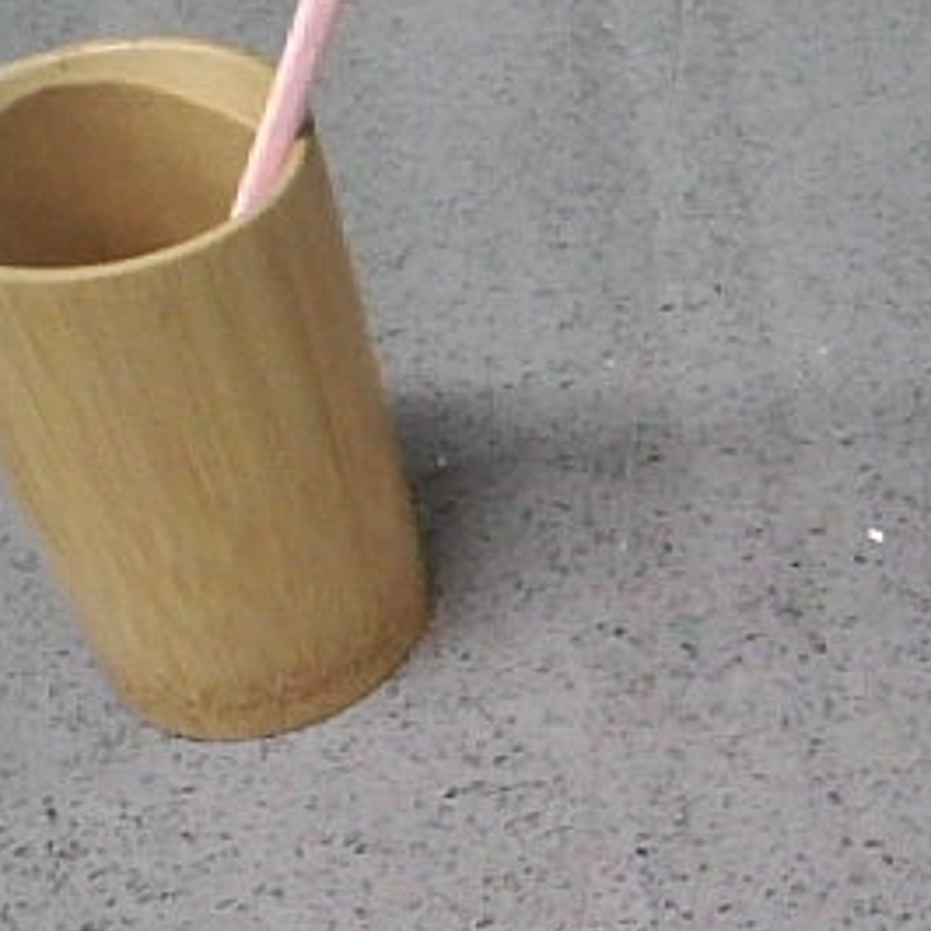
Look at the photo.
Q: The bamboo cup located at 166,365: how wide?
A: I'd estimate 8 cm.
